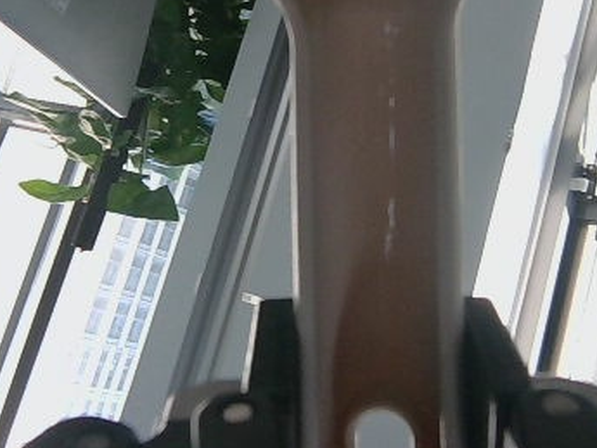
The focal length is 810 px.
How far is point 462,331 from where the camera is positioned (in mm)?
142

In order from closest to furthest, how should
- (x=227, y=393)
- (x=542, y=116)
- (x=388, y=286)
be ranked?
(x=227, y=393) → (x=388, y=286) → (x=542, y=116)

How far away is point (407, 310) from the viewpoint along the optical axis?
13.6cm

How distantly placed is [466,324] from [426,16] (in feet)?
0.178

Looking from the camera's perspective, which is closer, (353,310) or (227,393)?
(227,393)

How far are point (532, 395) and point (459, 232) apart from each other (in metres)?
0.039

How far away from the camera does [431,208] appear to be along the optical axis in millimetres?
137

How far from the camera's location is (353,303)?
0.137m

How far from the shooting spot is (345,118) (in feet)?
0.450

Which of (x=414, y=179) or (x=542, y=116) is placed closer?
(x=414, y=179)

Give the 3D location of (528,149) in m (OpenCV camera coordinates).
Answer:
(0.372, -0.120, 1.296)

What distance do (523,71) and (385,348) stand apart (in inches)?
48.55

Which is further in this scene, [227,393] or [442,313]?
[442,313]

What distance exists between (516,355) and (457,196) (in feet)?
0.095

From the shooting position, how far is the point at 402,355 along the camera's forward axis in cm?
13.6

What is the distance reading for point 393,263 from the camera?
0.136 meters

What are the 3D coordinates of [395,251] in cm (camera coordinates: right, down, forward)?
(1.6, 0.5, 13.6)

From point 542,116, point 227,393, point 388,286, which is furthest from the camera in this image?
point 542,116

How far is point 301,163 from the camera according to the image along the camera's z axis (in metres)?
0.143

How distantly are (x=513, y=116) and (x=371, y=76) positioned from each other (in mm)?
1203

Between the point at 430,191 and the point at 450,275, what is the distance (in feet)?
0.050

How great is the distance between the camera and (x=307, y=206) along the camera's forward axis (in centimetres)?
14.1

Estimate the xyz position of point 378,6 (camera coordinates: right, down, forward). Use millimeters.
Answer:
(14, -38, 137)
